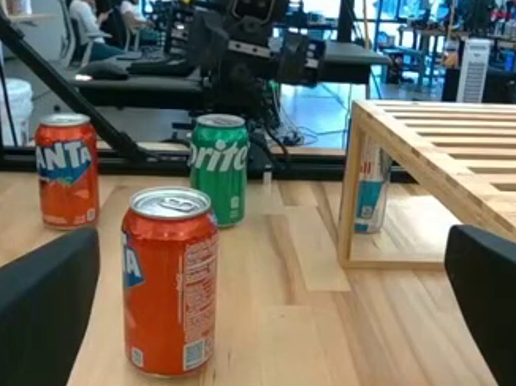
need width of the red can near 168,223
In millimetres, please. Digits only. 60
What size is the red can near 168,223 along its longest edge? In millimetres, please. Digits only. 127
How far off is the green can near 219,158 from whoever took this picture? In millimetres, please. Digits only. 563
